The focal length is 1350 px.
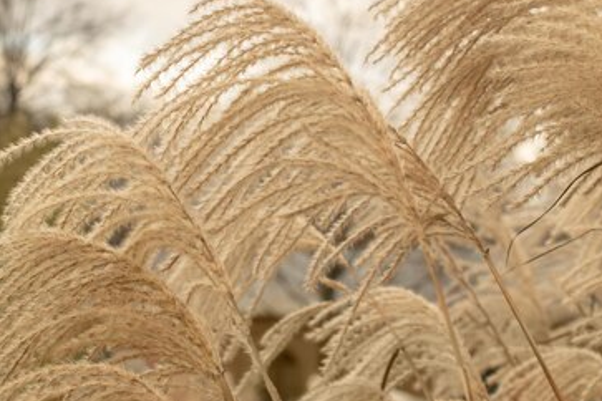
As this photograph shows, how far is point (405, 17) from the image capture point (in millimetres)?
2389

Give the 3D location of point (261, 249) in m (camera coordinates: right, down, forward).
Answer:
(-0.08, 0.09, 2.61)

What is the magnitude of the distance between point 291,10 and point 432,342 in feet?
5.02

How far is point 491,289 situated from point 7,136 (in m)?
11.9

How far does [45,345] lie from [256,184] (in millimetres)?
508

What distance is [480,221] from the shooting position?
4.89m

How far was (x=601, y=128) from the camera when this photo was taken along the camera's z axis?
7.28ft

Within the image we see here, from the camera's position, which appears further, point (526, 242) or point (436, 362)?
point (526, 242)

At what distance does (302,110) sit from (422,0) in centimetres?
29

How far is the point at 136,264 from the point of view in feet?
7.82

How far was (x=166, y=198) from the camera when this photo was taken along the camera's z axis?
2.45 metres

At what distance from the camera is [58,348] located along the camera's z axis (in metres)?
2.48

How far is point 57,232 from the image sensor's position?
2320mm

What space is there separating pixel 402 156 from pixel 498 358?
79.8 inches

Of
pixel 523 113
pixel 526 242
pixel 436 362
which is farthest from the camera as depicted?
pixel 526 242

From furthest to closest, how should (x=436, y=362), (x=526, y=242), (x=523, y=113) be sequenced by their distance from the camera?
(x=526, y=242) → (x=436, y=362) → (x=523, y=113)

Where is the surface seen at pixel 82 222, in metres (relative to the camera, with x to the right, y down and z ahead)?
(-0.41, 0.04, 2.55)

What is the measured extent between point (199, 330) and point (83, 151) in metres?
0.39

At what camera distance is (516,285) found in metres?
5.32

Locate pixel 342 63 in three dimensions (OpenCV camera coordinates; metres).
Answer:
(0.07, -0.24, 2.38)

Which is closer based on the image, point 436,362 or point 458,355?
point 458,355

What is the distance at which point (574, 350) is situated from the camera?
355cm
